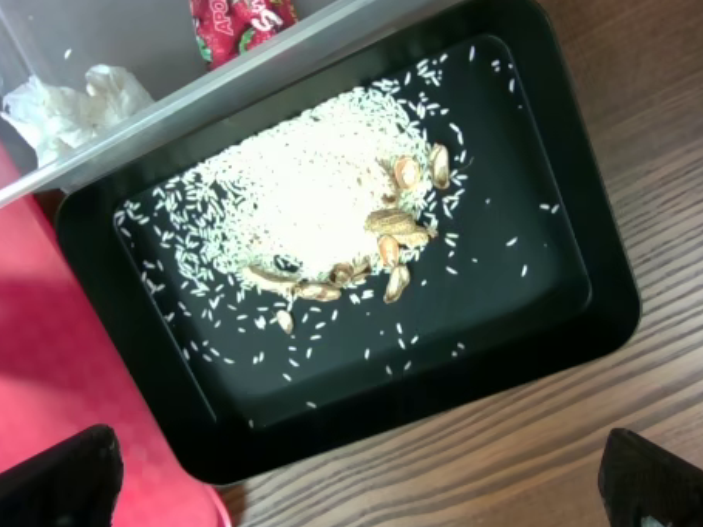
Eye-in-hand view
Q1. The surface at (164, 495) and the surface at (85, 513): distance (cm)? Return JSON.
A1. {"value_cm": 29.7}

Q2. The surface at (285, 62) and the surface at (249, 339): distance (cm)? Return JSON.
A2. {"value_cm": 17.1}

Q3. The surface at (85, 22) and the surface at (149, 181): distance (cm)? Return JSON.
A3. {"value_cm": 9.1}

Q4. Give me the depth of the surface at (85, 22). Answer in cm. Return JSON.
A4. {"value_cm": 27.7}

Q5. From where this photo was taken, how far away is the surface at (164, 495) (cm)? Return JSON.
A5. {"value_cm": 34.3}

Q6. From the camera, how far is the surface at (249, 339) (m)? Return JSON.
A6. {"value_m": 0.311}

